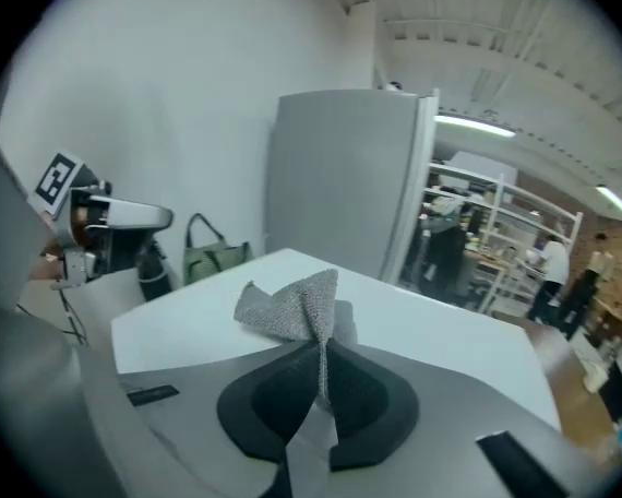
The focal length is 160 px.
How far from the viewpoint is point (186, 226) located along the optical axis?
560 millimetres

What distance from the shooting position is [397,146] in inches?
18.38

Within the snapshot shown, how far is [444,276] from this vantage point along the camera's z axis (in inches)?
48.03

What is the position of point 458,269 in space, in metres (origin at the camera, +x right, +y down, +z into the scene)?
(1.290, 0.168, 1.130)

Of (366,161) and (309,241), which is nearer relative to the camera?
(366,161)

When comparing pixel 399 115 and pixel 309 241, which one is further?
pixel 309 241

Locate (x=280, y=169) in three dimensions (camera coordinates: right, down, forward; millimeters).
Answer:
(-132, -342, 680)

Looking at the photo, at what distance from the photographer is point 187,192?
0.533 meters

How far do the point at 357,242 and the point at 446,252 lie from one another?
1146 mm

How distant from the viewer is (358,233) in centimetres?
61.9

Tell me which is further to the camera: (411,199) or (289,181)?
(289,181)

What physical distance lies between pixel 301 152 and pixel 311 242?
379 mm

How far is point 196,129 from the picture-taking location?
0.476m

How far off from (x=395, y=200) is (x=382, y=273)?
0.287m

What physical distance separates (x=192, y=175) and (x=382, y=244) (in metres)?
0.761

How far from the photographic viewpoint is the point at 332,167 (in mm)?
587

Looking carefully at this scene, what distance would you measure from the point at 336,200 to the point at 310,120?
339 mm

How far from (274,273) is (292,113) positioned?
677 millimetres

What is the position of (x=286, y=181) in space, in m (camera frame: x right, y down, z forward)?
(-0.107, -0.287, 0.685)

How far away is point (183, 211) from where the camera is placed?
54.1 cm

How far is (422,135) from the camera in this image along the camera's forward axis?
1.354 feet
